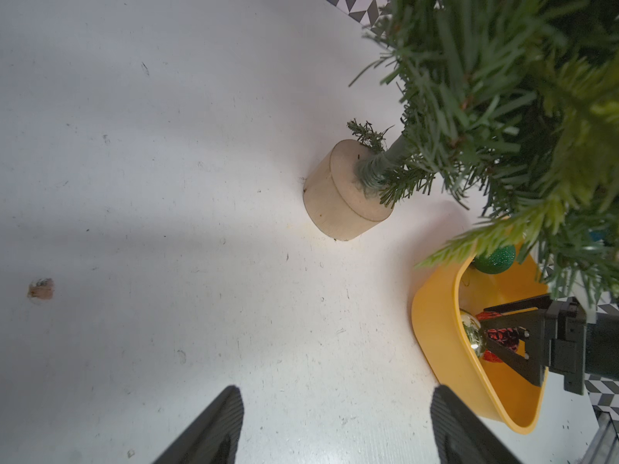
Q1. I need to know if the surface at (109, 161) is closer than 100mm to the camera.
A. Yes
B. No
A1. B.

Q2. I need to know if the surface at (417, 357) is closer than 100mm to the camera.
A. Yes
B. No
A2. B.

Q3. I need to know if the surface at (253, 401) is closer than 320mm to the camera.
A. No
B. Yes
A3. B.

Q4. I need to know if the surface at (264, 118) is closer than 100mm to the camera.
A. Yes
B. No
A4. B.

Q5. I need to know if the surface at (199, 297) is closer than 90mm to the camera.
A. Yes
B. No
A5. B.

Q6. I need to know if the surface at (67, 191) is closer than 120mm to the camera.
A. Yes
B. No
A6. B.

